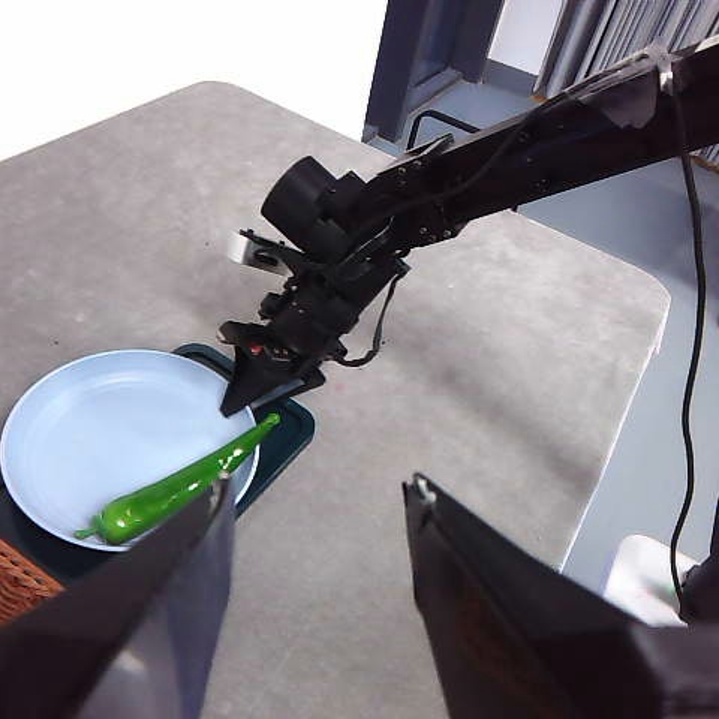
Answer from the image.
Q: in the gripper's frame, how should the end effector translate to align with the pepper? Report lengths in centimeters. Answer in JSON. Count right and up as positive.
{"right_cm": -14.7, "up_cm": -22.1}
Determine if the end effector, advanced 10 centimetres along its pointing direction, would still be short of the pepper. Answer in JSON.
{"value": true}
